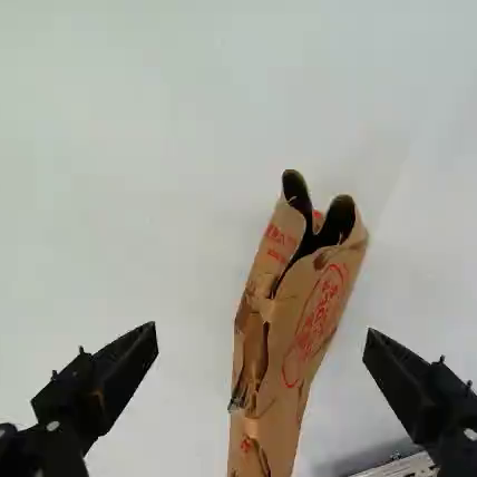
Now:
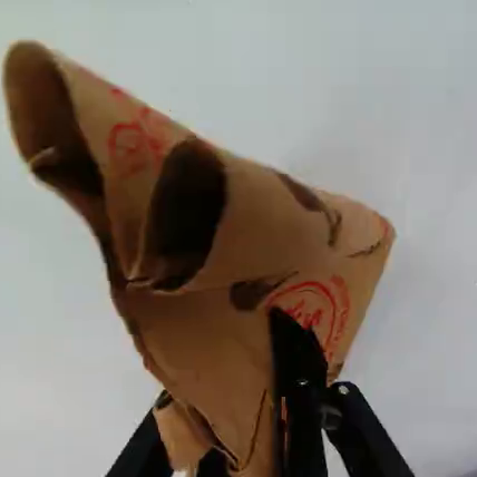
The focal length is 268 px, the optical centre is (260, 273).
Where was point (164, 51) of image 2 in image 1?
[211, 112]
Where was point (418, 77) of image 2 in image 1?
[387, 131]
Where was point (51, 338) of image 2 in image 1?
[114, 317]
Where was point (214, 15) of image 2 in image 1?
[247, 89]
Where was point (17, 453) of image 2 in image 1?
hidden
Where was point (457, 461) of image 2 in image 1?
hidden
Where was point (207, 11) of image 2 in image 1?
[242, 86]
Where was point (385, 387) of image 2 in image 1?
hidden
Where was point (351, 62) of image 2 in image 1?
[341, 121]
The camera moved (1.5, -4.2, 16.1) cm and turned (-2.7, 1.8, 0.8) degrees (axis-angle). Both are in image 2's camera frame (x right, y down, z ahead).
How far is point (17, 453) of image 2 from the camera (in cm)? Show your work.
Match in image 1: hidden, so can't triangulate
Depth by eye ≈ 61.9 cm
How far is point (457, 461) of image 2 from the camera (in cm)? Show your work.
Match in image 1: hidden, so can't triangulate
Depth by eye ≈ 48.3 cm
